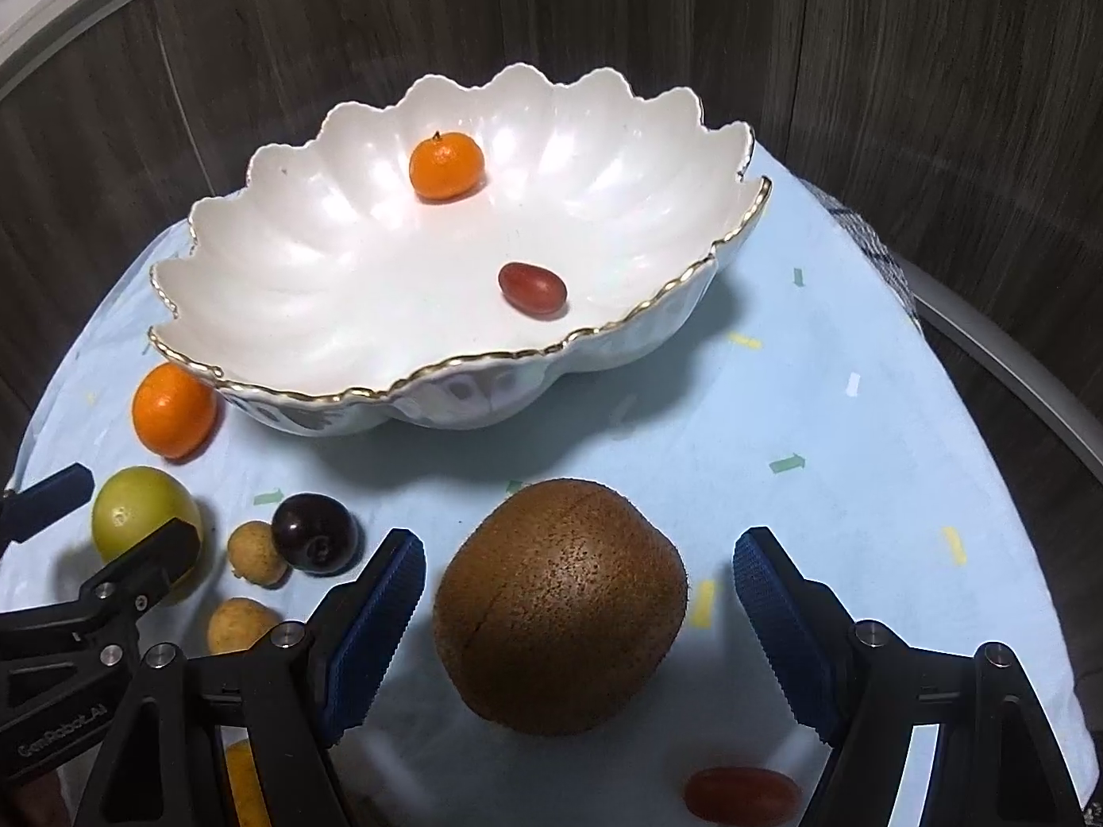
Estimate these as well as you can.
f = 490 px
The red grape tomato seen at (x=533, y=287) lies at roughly 193 millimetres from the camera.
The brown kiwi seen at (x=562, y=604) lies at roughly 89 millimetres from the camera.
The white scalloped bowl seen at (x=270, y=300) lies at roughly 210 millimetres from the camera.
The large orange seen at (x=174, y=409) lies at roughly 156 millimetres from the camera.
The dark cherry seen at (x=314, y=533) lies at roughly 130 millimetres from the camera.
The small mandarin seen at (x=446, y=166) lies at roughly 255 millimetres from the camera.
